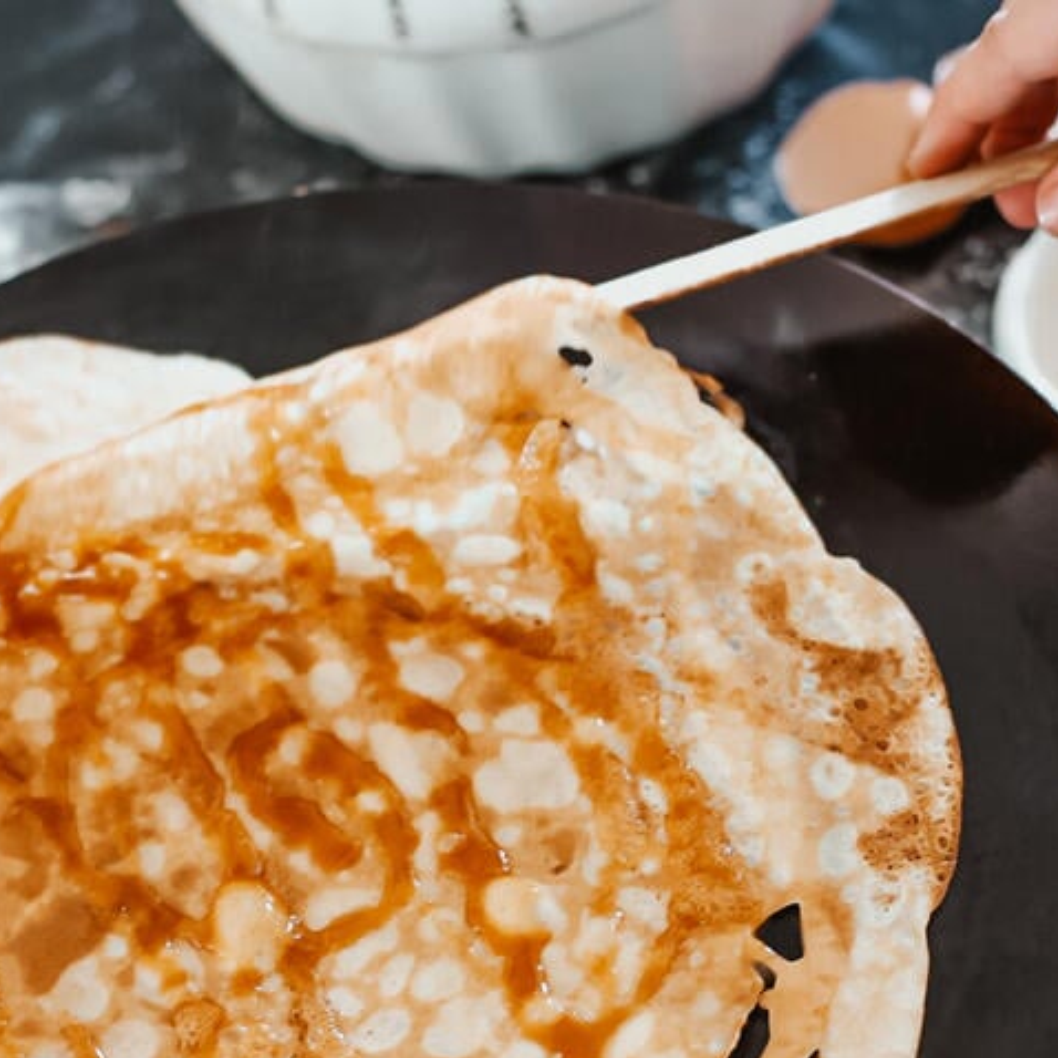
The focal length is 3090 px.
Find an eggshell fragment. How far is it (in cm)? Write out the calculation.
Location: (857, 153)
Edge pixels: (813, 107), (932, 237)
Size in pixels = sqrt((932 - 813)^2 + (237 - 107)^2) = 176 px
Real size ≈ 4.6 cm
Distance from the camera = focal length * real size / size in pixels = 3090 * 4.6 / 176 = 80.8 cm
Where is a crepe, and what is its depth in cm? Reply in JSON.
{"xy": [257, 895], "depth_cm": 62.7}
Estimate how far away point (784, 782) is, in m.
0.609
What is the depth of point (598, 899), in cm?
60.9
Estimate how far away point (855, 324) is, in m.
0.651
